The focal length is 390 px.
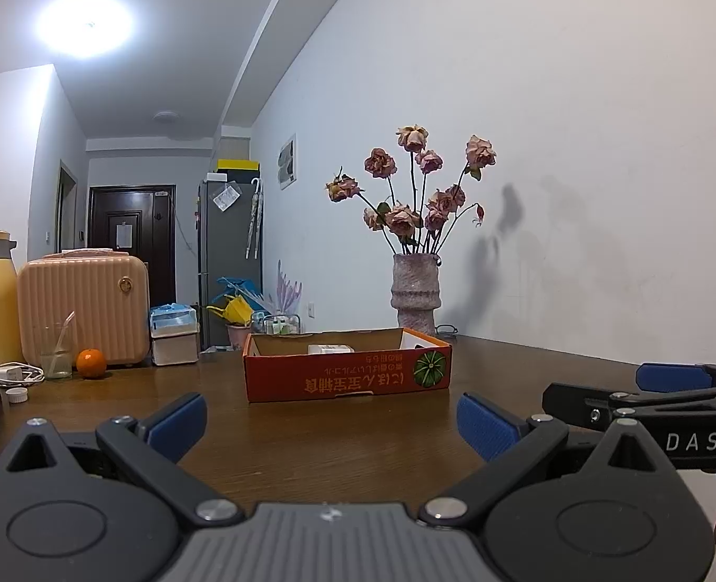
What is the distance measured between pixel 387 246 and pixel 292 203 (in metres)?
1.273

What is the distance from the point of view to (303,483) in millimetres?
321

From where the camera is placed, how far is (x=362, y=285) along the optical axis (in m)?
1.780

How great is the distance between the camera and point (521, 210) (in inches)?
37.50

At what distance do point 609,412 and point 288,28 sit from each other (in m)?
2.760

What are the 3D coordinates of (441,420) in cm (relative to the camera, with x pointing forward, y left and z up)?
(47.5, -10.8, -16.4)

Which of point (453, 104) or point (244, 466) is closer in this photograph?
point (244, 466)

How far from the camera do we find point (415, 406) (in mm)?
531

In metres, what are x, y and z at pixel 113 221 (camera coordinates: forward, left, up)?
(4.224, 3.078, 0.906)

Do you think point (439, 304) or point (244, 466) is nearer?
point (244, 466)

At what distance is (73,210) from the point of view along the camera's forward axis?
3.464 meters

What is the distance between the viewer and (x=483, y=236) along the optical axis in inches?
42.77

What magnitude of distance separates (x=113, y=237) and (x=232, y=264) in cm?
222.8

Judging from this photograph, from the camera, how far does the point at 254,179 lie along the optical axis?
3402mm

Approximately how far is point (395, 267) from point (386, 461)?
0.724m

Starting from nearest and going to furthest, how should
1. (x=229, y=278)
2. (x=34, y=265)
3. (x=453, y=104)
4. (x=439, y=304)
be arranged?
(x=34, y=265)
(x=439, y=304)
(x=453, y=104)
(x=229, y=278)

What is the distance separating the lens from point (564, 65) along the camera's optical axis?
753 millimetres

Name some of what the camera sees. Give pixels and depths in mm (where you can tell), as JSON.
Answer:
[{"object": "glass", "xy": [55, 350]}, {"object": "brown table", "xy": [335, 442], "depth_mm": 418}, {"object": "orange cardboard box", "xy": [351, 376], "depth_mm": 573}, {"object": "pink case", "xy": [83, 308], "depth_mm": 654}, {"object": "white charger", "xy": [17, 373], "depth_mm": 505}]
